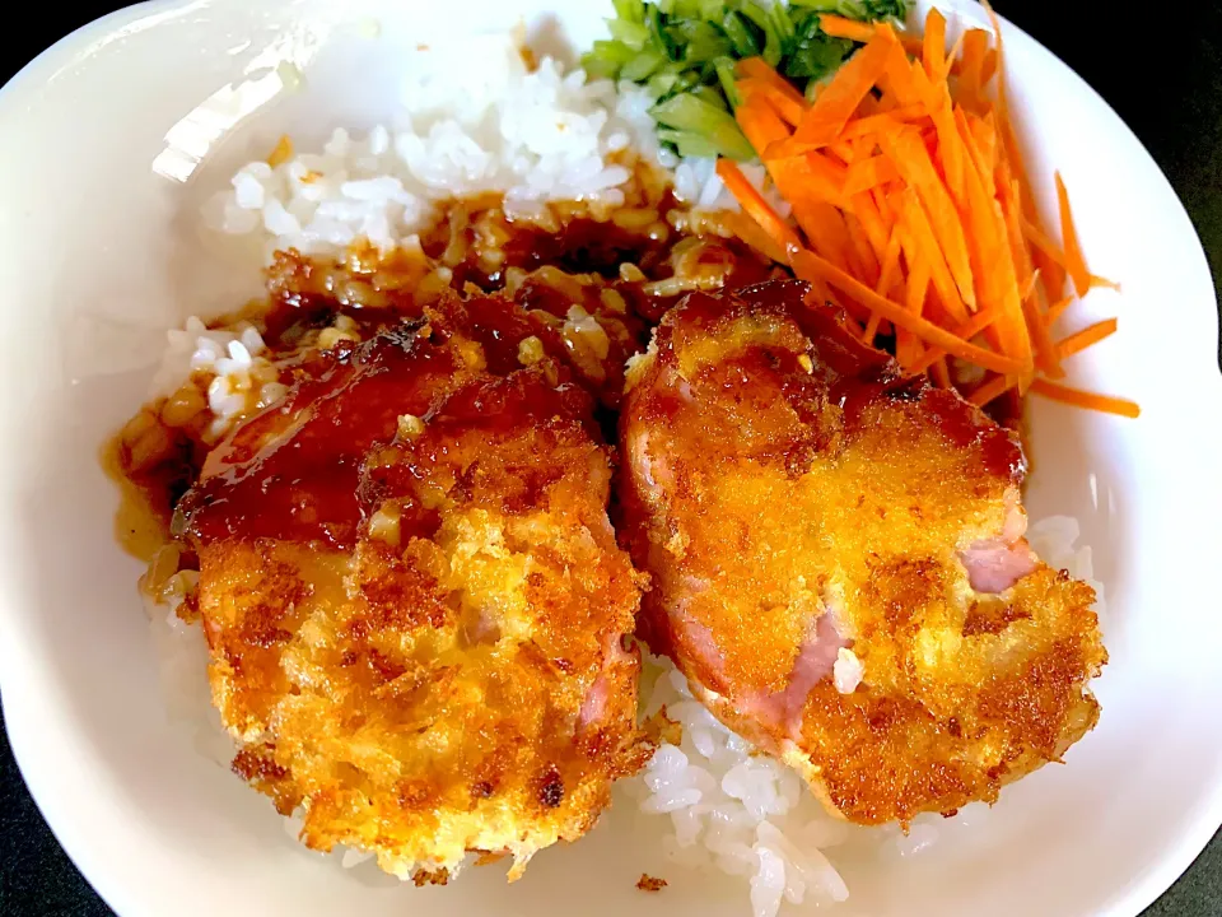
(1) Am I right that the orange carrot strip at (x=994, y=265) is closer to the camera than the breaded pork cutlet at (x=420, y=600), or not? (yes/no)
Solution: no
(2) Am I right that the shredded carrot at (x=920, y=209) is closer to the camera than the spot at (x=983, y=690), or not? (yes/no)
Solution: no
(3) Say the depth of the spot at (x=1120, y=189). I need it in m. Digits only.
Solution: 0.244
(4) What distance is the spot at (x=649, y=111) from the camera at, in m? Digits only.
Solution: 0.266
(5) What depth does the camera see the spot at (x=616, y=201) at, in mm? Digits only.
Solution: 269
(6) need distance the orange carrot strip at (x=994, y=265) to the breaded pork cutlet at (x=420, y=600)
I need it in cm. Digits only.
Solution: 13.1
